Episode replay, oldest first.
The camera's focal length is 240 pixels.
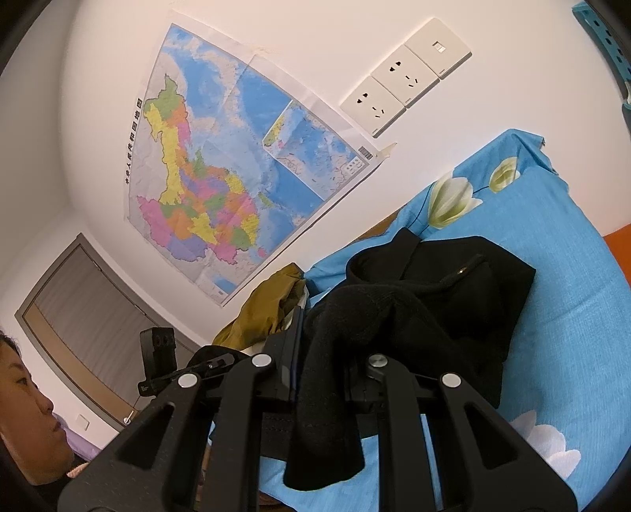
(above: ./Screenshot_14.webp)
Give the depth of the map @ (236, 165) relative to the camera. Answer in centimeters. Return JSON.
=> {"estimate_cm": 52.3}
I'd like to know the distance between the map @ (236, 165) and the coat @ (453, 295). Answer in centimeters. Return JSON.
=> {"estimate_cm": 51.7}
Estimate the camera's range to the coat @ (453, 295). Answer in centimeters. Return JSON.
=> {"estimate_cm": 20.3}
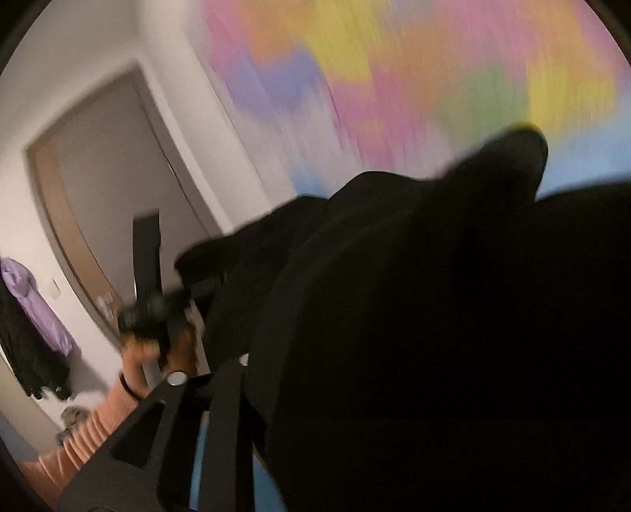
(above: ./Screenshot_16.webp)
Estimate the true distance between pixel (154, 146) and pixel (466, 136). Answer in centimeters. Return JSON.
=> {"estimate_cm": 145.0}
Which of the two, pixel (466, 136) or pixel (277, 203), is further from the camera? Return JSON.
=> {"estimate": "pixel (277, 203)"}
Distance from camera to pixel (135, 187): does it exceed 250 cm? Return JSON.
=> {"estimate": false}
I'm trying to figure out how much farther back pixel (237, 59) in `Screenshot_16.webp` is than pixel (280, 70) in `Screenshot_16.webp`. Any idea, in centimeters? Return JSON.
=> {"estimate_cm": 4.3}
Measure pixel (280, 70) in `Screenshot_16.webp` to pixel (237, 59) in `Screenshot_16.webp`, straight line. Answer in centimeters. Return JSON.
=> {"estimate_cm": 13.1}
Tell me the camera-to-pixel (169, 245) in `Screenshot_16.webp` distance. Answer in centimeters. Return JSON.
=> {"estimate_cm": 109.3}
